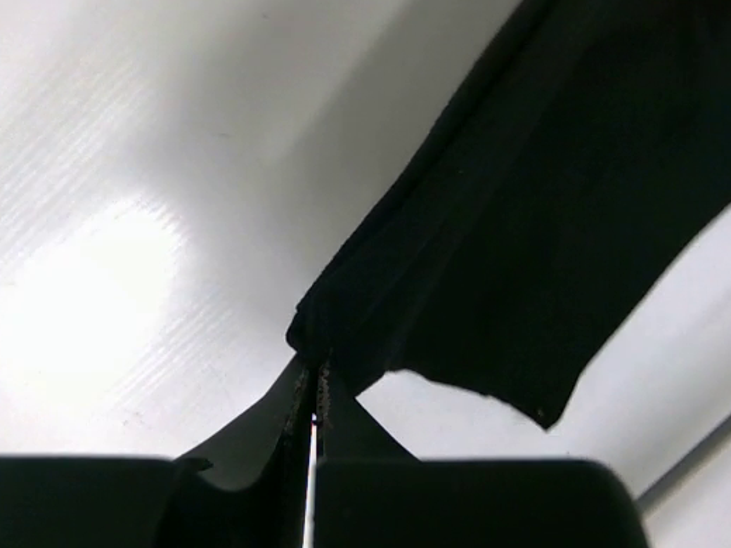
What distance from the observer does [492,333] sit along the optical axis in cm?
36.1

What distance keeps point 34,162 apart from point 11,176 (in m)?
0.014

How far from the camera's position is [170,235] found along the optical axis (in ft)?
1.000

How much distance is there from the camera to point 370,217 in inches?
13.02

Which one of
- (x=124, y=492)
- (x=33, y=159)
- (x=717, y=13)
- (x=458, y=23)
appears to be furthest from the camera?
(x=717, y=13)

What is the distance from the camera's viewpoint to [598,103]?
1.096ft

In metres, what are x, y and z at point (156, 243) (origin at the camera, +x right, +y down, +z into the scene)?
(-0.117, -0.017, 0.304)

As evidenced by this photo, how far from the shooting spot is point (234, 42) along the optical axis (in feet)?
0.951

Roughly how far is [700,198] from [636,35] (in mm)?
120

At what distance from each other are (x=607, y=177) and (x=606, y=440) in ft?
0.657

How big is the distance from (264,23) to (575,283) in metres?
0.245

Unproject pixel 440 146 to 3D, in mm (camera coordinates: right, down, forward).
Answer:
(43, -72, 321)

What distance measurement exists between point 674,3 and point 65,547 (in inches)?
15.54

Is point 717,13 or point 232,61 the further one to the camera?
point 717,13

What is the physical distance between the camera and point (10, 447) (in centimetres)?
31.0

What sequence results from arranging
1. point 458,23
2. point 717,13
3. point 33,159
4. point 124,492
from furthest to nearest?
point 717,13
point 458,23
point 33,159
point 124,492

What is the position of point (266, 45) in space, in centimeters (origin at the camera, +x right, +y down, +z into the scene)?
(-5.3, -12.1, 29.4)

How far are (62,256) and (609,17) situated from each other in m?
0.331

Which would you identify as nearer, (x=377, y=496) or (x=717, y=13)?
(x=377, y=496)

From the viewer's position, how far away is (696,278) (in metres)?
0.402

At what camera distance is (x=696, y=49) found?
1.120 ft

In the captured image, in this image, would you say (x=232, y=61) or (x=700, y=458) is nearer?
(x=232, y=61)

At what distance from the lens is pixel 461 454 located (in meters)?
0.389
